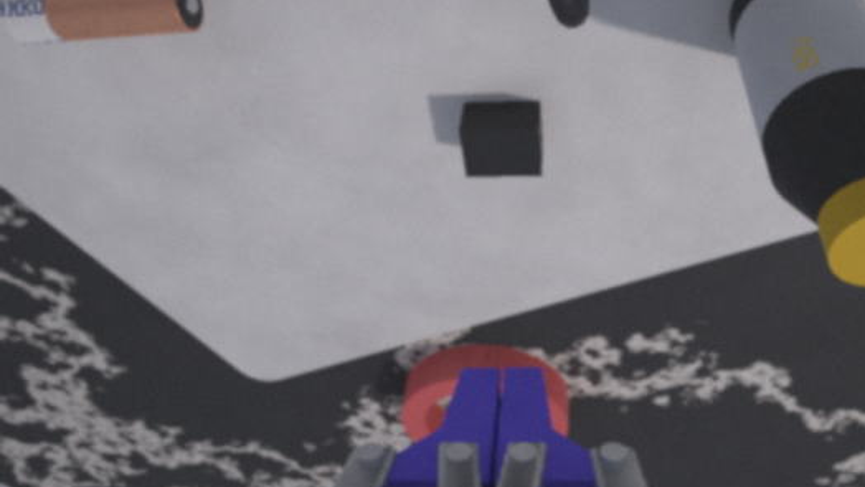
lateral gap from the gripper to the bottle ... 4 inches right
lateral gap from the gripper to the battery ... 6 inches left
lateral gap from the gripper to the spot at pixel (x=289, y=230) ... 5 inches left
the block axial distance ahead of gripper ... 7 inches
